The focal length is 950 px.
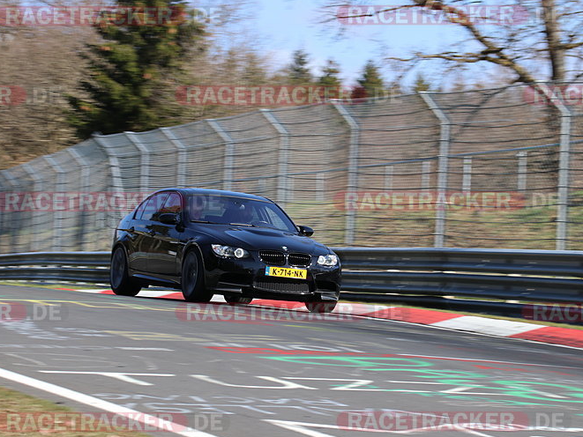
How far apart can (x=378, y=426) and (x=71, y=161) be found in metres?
18.6

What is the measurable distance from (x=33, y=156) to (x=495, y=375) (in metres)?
37.6

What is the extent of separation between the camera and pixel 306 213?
1578 centimetres

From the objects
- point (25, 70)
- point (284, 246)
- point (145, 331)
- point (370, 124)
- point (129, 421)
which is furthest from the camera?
point (25, 70)

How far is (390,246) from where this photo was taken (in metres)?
13.9

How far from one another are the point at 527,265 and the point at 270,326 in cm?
386

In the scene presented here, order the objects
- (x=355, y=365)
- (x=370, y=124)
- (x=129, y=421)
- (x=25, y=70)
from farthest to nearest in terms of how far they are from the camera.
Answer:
(x=25, y=70) > (x=370, y=124) > (x=355, y=365) > (x=129, y=421)

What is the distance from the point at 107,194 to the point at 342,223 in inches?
306

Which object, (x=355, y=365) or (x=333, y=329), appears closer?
(x=355, y=365)

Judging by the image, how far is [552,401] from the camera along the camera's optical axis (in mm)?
5720

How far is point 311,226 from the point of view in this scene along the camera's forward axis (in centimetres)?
1574

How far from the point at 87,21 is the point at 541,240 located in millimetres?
33143

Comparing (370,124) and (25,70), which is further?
(25,70)

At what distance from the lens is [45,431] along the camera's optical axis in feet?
13.1

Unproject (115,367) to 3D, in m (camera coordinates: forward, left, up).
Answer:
(6.10, 1.14, -0.97)

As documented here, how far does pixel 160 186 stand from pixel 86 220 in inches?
137

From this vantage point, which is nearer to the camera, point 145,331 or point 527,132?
point 145,331

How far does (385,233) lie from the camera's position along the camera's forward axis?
14068 mm

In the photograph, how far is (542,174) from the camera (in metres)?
11.8

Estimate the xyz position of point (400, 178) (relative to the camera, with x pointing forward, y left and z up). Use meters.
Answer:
(13.60, -1.57, 0.58)

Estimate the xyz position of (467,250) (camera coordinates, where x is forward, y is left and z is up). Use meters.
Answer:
(12.41, -2.31, -0.42)

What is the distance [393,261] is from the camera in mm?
13417

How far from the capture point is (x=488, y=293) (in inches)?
470
